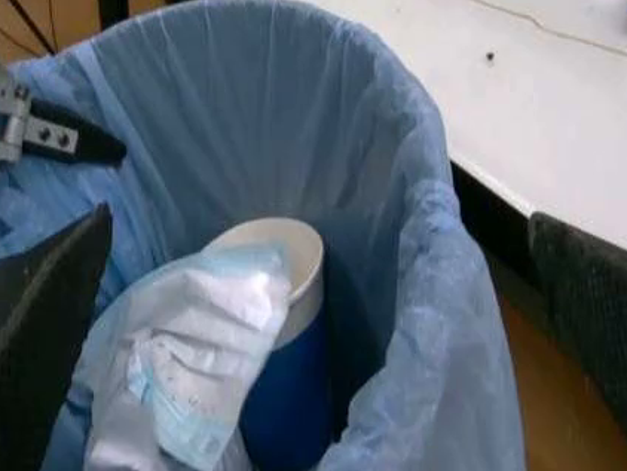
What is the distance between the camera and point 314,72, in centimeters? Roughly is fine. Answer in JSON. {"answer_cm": 24}
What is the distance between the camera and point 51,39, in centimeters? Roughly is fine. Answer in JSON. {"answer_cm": 163}
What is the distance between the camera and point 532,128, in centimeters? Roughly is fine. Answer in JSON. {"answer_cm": 26}
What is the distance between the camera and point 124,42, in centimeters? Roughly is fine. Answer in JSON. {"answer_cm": 26}
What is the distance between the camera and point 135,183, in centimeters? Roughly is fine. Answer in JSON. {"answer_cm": 29}
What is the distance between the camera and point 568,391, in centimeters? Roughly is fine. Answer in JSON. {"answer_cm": 106}
